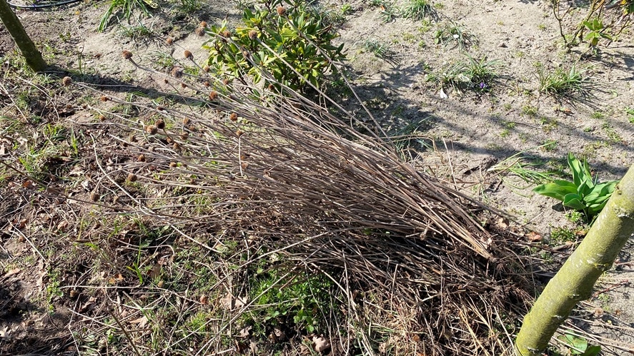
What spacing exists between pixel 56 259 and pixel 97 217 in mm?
370

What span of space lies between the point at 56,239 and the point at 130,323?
0.91 m

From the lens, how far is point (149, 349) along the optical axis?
253cm

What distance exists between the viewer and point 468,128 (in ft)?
11.2

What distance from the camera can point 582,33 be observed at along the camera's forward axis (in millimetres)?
3697

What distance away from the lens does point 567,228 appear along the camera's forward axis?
2.77 m

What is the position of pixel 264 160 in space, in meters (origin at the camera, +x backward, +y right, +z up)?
(-2.43, -0.29, 0.09)

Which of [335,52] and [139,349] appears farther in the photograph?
[335,52]

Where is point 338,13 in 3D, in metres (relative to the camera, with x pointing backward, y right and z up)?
(-4.49, 0.22, 1.66)

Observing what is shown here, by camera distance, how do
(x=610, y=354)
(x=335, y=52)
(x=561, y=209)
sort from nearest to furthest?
1. (x=610, y=354)
2. (x=561, y=209)
3. (x=335, y=52)

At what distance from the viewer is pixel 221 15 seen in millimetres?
4754

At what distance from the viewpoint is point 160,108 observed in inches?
96.0

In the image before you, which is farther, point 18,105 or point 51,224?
point 18,105

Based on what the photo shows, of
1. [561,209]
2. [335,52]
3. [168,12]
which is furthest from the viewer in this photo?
[168,12]

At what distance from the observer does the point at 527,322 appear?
6.51ft

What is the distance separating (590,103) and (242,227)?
2746 mm

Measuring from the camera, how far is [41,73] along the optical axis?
4.33m

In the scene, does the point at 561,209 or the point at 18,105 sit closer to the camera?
the point at 561,209

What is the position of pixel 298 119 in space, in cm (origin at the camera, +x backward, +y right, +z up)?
(-262, -11, 34)

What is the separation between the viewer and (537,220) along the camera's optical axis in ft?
9.32

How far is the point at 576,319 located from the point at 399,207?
44.1 inches

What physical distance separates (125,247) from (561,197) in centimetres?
282

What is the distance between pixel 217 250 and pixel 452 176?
63.1 inches
